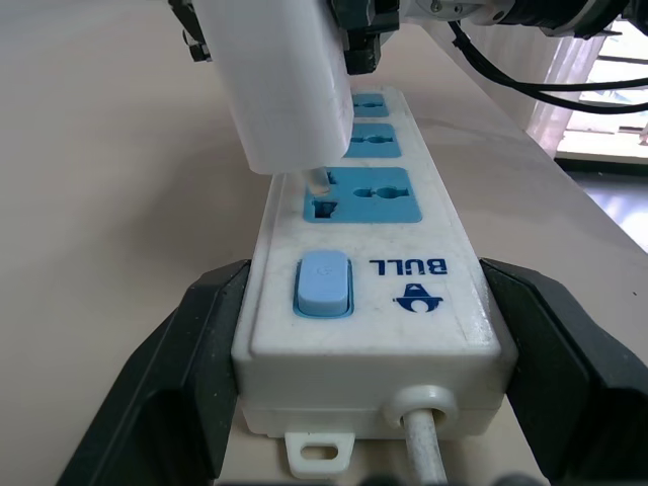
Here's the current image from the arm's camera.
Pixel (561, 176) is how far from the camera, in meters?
Looks like 0.214 meters.
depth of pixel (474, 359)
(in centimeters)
Close to 7.6 centimeters.
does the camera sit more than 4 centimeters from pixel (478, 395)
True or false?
True
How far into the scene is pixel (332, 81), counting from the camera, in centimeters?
Around 7.7 centimeters.
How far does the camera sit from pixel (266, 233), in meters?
Around 0.107 meters.
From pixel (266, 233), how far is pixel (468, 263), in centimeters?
My estimate is 5.2 centimeters.
